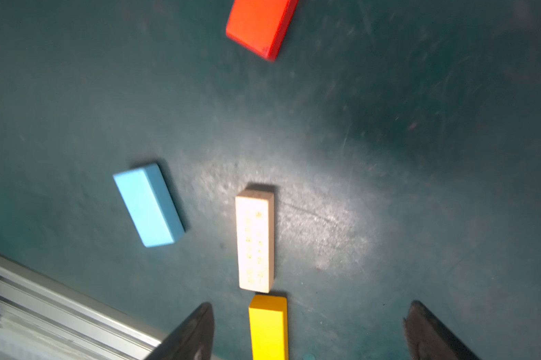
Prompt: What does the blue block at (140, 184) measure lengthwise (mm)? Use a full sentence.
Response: A ruler laid along the blue block at (140, 184) would read about 58 mm.

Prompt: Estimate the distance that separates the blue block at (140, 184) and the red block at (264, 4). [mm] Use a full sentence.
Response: distance from the blue block at (140, 184) to the red block at (264, 4) is roughly 142 mm

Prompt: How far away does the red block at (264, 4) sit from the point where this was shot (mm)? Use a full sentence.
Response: The red block at (264, 4) sits 126 mm from the camera.

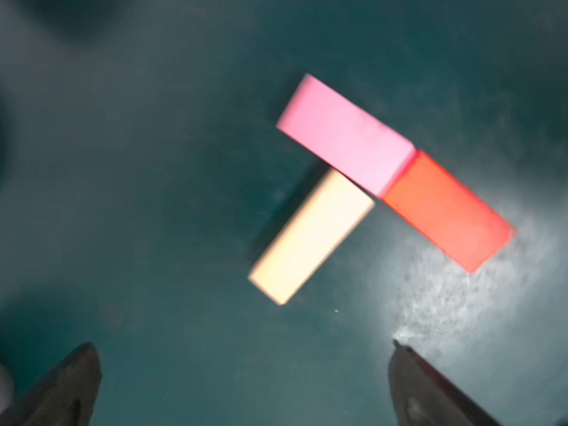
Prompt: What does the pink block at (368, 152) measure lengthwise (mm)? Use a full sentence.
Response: A ruler laid along the pink block at (368, 152) would read about 62 mm.

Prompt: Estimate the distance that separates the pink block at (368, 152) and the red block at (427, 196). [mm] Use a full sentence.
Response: distance from the pink block at (368, 152) to the red block at (427, 196) is roughly 35 mm

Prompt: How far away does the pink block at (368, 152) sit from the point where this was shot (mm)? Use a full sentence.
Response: The pink block at (368, 152) sits 144 mm from the camera.

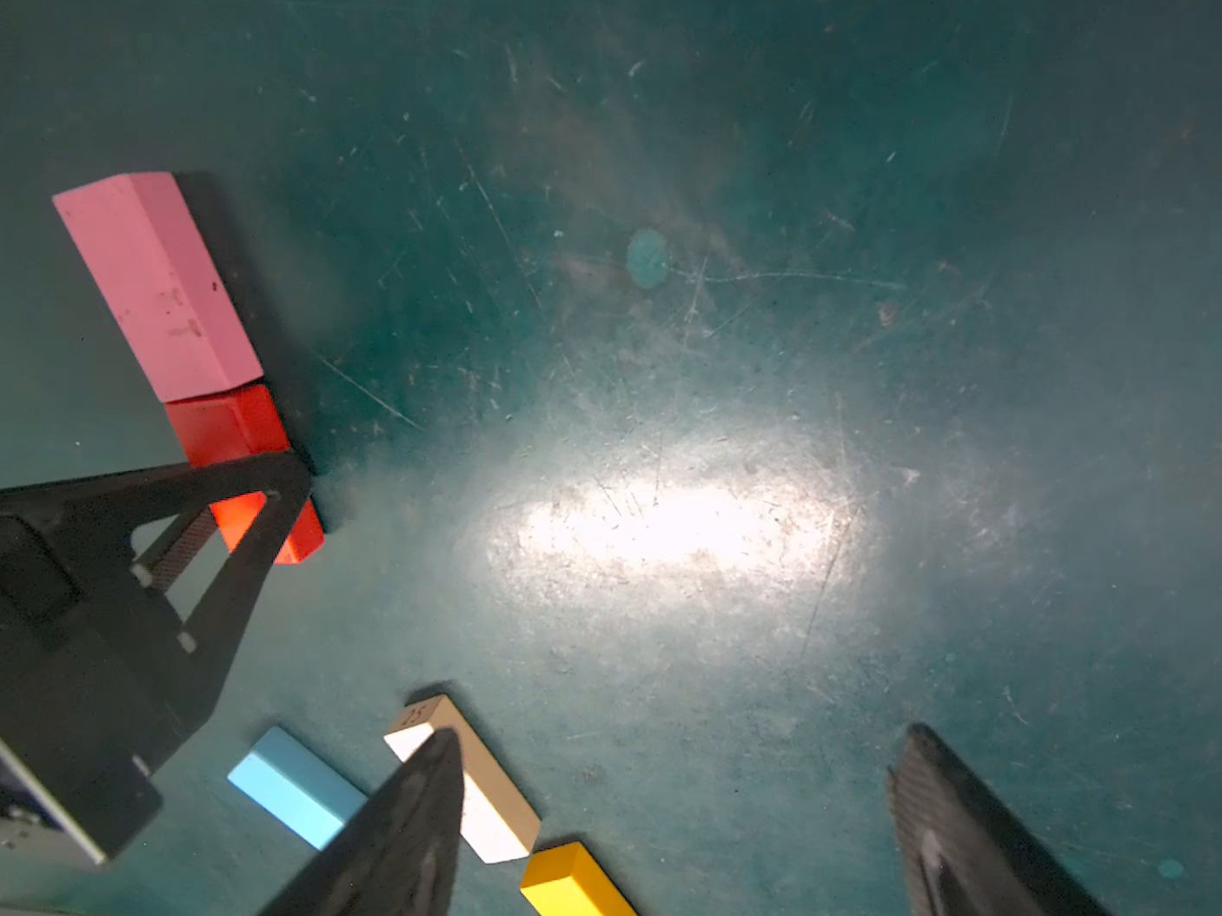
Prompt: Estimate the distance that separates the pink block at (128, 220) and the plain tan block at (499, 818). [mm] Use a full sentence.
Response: distance from the pink block at (128, 220) to the plain tan block at (499, 818) is roughly 238 mm

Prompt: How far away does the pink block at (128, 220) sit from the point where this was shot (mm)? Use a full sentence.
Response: The pink block at (128, 220) sits 168 mm from the camera.

